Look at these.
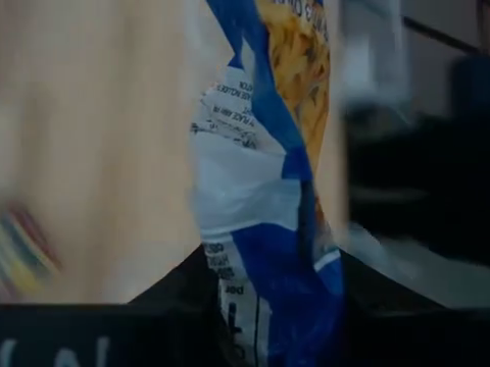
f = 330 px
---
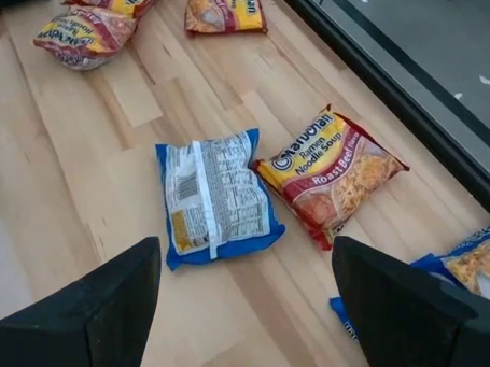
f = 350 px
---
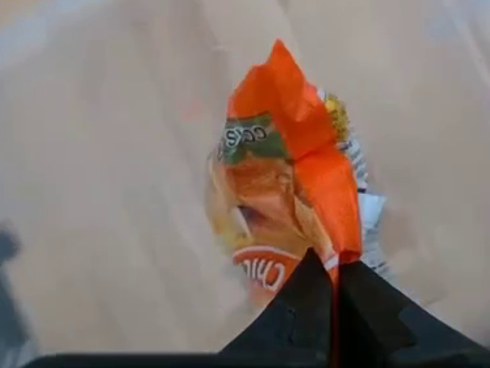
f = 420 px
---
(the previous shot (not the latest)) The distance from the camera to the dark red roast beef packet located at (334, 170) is thirty-seven centimetres.
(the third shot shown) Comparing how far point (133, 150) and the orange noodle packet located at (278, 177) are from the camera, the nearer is the orange noodle packet located at (278, 177).
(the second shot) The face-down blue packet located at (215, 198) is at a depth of thirty-three centimetres.
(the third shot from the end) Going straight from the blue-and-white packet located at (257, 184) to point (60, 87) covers thirty-nine centimetres.
